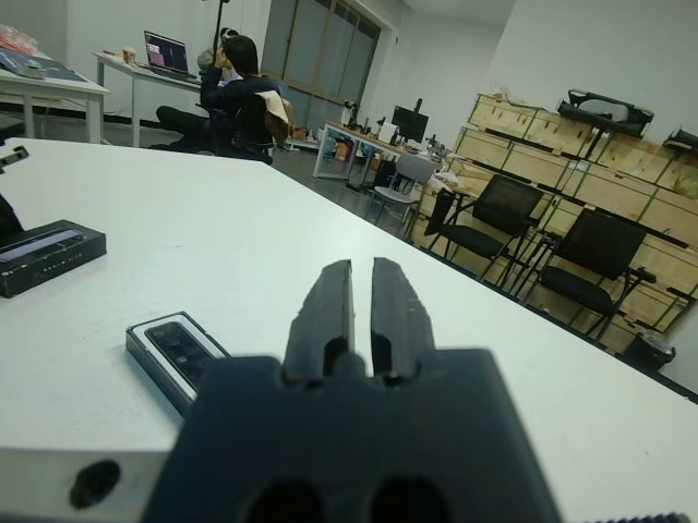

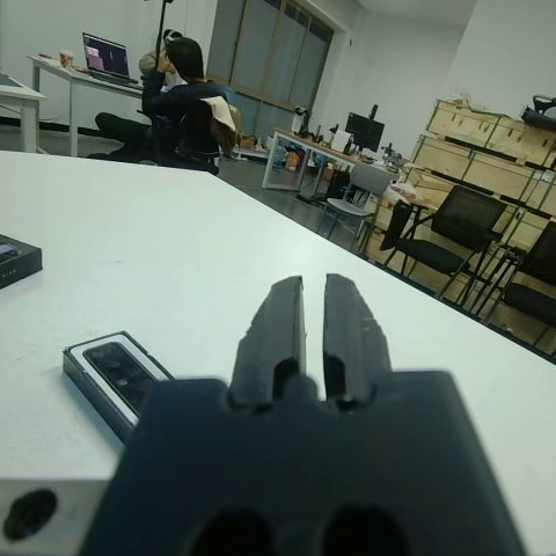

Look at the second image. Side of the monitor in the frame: left.
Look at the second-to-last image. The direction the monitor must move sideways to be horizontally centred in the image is right.
